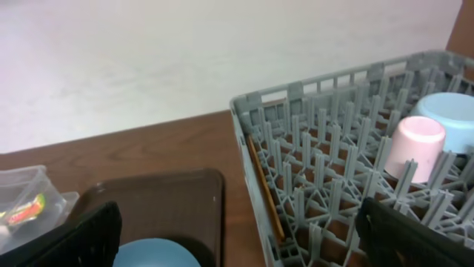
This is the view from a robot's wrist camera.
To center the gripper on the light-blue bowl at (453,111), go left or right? right
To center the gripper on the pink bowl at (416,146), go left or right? right
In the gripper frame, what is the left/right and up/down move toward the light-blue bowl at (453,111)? right by 0.338 meters, down by 0.053 meters
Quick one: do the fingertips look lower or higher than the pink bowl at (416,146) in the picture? lower
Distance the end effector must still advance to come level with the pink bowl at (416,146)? 0.228 meters
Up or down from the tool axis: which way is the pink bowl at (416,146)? down
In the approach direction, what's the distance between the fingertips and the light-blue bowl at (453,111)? 0.281 meters
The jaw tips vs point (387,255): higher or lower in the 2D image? higher
